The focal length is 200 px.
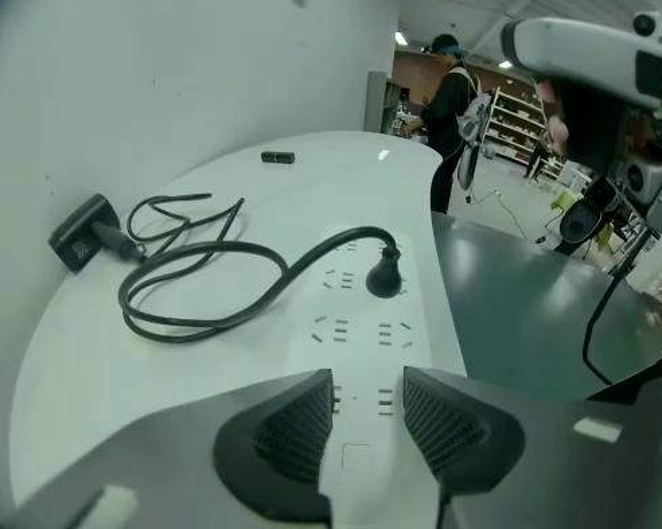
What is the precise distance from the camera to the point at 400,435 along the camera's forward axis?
100 mm

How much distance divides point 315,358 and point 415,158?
528mm

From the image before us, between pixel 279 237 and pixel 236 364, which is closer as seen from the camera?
pixel 236 364

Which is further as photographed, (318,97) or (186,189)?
(318,97)

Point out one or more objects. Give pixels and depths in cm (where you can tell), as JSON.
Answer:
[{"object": "table", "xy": [100, 358]}, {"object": "black plug", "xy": [384, 280], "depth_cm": 17.1}, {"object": "hair dryer", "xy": [86, 234]}, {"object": "power strip", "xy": [365, 331], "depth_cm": 15.4}, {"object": "cord", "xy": [207, 310]}]

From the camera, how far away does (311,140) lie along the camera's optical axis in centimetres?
55.8

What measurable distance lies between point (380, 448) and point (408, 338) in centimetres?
8.2

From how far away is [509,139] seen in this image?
9.792ft

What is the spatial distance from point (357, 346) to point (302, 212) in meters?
0.197

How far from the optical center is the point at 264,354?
0.146m

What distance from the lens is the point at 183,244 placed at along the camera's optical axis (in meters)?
0.244

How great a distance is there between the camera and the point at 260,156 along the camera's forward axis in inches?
17.92

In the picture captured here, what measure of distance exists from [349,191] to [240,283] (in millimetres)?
218

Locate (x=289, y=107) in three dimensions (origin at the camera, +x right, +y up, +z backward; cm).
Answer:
(-16.8, 57.6, -64.8)

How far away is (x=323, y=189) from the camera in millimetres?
325

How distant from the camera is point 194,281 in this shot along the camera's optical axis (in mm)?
198

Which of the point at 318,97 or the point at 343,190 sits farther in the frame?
the point at 318,97

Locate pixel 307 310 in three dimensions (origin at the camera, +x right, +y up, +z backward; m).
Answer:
(-0.020, -0.039, -0.172)
